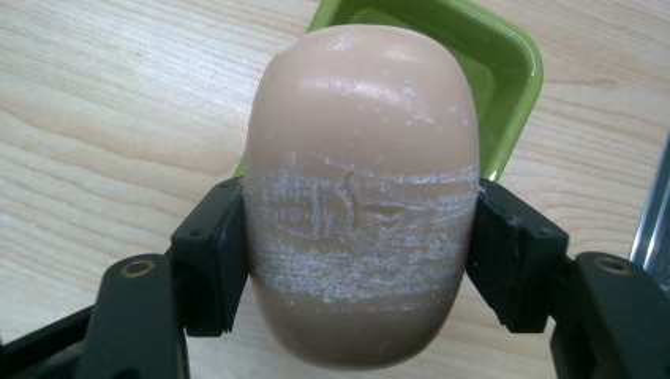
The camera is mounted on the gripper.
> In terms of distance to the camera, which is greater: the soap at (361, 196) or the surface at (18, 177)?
The surface at (18, 177) is the farther one.
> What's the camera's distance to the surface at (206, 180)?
About 159 mm from the camera.
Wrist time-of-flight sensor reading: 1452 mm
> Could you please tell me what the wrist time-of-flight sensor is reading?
The wrist time-of-flight sensor is reading 1452 mm.
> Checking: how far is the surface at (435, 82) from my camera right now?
The depth is 66 mm.
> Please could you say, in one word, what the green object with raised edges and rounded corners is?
Tray
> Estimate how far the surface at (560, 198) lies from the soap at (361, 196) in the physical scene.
They're about 152 mm apart.
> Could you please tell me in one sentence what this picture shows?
A black gripper is holding a rounded beige object that looks like a bar of soap above a green tray on a light wood-grain surface.
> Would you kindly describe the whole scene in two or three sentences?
Two black gripper fingers hold a smooth, beige, soap-like bar with cracks and whitish marks across its middle. Behind it is a green tray with rounded corners, resting on a pale wood-grain surface. Part of another object with a shiny edge is visible at the right side of the picture.
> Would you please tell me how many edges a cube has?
A cube has 12 edges.
